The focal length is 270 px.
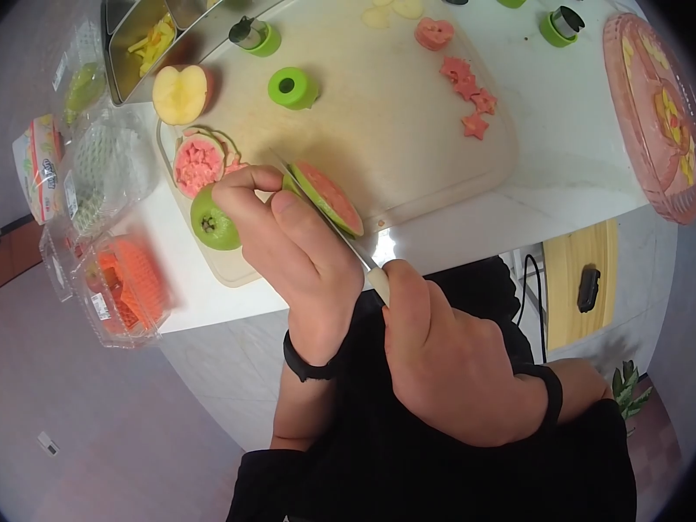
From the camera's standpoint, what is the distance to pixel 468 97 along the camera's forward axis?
162 mm

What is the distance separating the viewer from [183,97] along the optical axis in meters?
0.173

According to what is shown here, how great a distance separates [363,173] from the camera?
208 millimetres

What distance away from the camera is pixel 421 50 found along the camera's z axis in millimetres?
157

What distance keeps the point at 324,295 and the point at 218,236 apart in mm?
121

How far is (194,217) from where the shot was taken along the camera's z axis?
22.3 centimetres

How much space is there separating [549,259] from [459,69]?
501mm

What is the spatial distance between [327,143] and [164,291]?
1.020 ft

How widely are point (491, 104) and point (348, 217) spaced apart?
0.481 feet

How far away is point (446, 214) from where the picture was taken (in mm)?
207

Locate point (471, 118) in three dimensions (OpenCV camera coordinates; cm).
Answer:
(9.6, -10.8, 16.8)

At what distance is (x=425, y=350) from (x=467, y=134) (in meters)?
0.157

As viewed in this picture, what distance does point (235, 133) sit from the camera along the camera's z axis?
0.698 ft

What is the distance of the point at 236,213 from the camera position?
5.86 inches

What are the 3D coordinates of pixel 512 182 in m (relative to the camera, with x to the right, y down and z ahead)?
(0.137, -0.065, 0.185)

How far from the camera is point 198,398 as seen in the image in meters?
2.002

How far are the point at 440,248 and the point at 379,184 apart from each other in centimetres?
7.4

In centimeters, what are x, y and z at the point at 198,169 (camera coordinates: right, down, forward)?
(-14.6, -9.1, 22.3)
